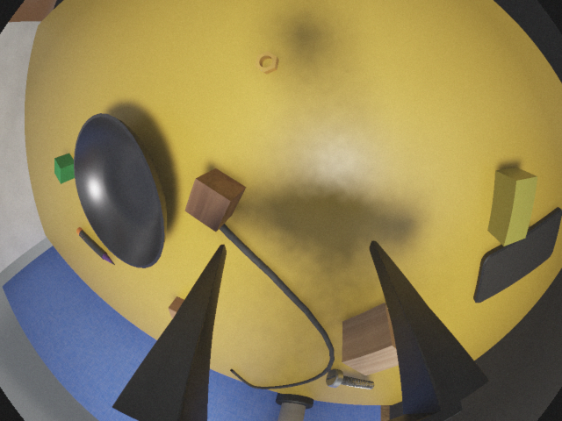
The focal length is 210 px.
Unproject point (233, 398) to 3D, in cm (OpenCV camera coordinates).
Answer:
(-11.8, 46.3, 34.7)

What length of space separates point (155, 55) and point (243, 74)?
8.9cm

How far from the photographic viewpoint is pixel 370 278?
15.9 centimetres

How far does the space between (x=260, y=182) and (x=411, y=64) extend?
0.439 ft

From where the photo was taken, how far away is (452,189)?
0.114m

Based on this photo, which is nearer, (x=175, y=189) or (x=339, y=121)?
(x=339, y=121)

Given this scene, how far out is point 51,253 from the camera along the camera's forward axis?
1.346ft

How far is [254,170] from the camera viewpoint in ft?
0.465

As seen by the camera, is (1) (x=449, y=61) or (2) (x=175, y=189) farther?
(2) (x=175, y=189)

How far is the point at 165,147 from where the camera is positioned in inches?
5.84

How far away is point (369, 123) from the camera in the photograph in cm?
11.3

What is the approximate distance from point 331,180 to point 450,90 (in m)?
0.109

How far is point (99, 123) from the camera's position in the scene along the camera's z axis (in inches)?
4.75

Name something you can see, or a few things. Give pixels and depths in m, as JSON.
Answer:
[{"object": "cube", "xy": [213, 198], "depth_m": 0.125}, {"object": "block", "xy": [507, 204], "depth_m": 0.088}, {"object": "bowl", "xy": [120, 190], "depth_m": 0.175}, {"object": "bolt", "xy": [338, 379], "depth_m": 0.217}, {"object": "nut", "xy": [262, 59], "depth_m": 0.106}]

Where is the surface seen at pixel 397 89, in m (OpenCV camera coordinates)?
(0.073, -0.076, 0.099)

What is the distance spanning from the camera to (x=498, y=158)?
93 mm

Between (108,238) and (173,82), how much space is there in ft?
0.603

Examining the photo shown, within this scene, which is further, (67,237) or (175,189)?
(67,237)
